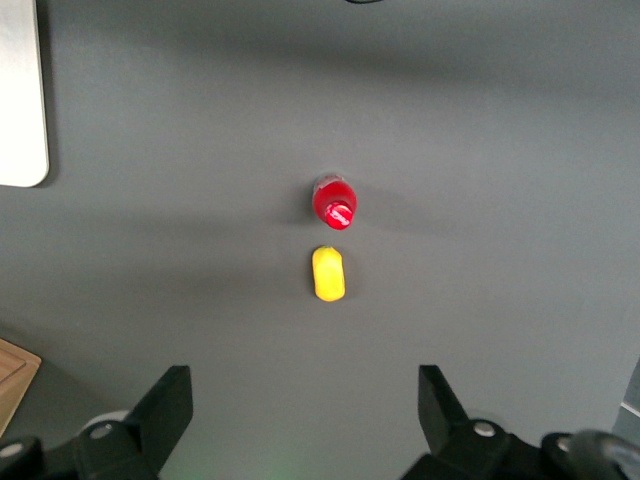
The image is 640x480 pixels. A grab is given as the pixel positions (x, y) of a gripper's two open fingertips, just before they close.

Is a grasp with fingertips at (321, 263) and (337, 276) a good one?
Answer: No

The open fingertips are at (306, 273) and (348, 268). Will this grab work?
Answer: Yes

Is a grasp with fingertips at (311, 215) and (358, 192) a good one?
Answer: Yes

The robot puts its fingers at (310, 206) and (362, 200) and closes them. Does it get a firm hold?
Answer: Yes

